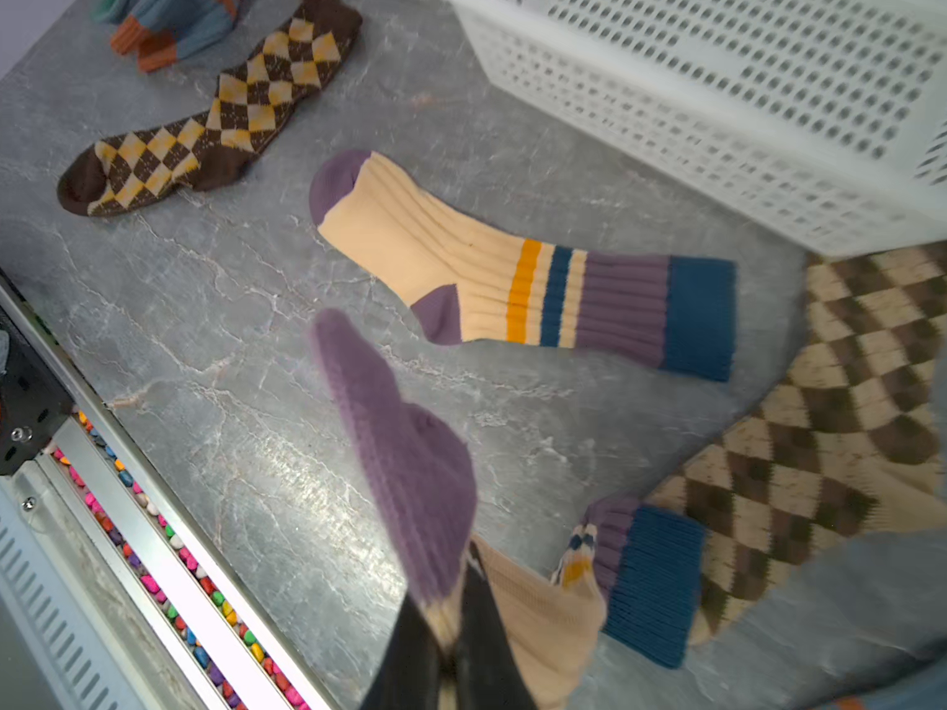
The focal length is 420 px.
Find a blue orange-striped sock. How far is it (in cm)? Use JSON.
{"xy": [173, 3], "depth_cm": 36.6}
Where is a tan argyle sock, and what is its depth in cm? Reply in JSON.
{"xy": [822, 434], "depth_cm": 24.3}
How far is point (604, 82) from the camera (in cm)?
23.4
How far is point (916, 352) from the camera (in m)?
0.25
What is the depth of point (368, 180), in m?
0.33
